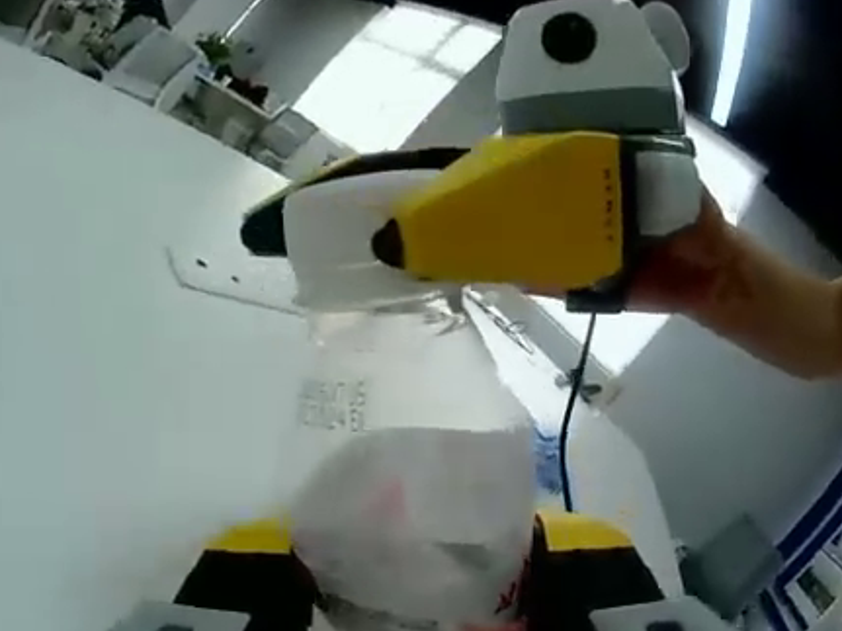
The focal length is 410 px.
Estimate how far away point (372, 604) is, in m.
0.07
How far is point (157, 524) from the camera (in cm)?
11.7
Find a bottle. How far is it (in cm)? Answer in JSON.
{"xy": [411, 446], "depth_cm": 7.0}
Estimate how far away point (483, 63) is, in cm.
286.8
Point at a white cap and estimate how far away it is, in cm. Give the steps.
Location: (333, 219)
Opposite edges: (358, 176), (371, 304)
Apparent size = √((371 - 358)² + (304 - 176)²) = 129 px
True size ≈ 2.2 cm
Distance from the camera = focal length · true size / apparent size = 410 · 2.2 / 129 = 7.0 cm
